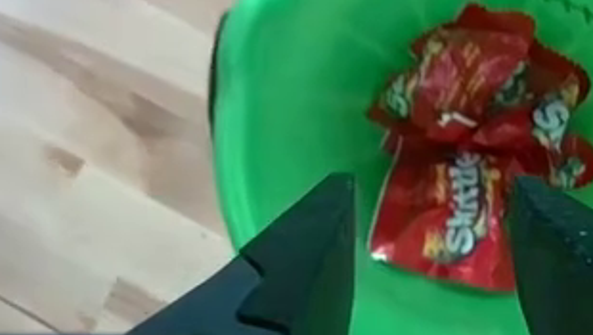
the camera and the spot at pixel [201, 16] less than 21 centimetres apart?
no

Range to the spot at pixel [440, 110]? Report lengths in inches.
about 9.9 inches

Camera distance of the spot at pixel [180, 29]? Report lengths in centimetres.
about 32.3 centimetres

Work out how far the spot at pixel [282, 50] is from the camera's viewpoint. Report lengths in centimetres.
about 19.1 centimetres

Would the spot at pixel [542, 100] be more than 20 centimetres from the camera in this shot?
yes

